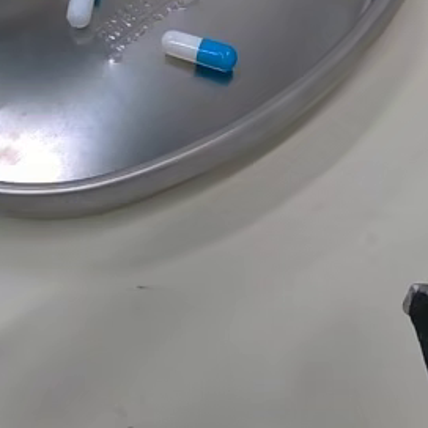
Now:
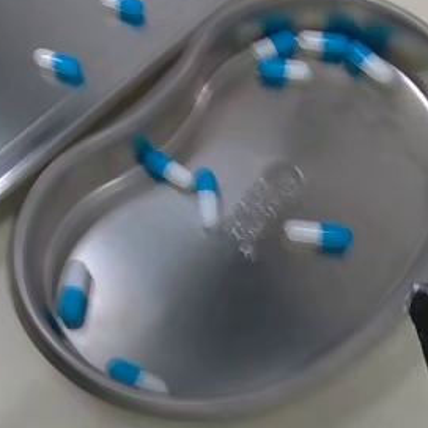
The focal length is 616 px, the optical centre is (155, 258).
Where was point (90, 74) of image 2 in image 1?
out of view
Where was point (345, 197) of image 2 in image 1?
[245, 19]
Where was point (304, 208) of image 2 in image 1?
[193, 22]
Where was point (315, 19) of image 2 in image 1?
out of view
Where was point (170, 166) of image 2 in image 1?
out of view
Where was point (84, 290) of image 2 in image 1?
out of view
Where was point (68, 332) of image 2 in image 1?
out of view
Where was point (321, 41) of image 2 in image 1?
out of view
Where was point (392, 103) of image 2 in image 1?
out of view
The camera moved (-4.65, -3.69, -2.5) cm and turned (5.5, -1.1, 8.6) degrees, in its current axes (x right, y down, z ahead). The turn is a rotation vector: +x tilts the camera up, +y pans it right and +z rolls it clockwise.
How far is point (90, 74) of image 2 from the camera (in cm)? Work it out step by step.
In image 1: out of view, so can't triangulate
Estimated depth ≈ 25.7 cm
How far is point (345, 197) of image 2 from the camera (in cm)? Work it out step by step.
In image 1: (245, 19)
Lens distortion: small
Corrected for the turn = (245, 19) rotated by (-5.5, 1.1, -8.6) degrees = (223, 73)
Parallax in y = 73 − 197 = -124 px
Pixels from centre = 73 − 258 = -185 px
Depth = (focal length × move down − pixels from centre × move ahead) / parallax = (616 × (-3.69) − (-185) × (-2.5)) / (-124) = (-2273.04 − 462.5) / (-124) = -2735.54 / (-124) = 22.1 cm
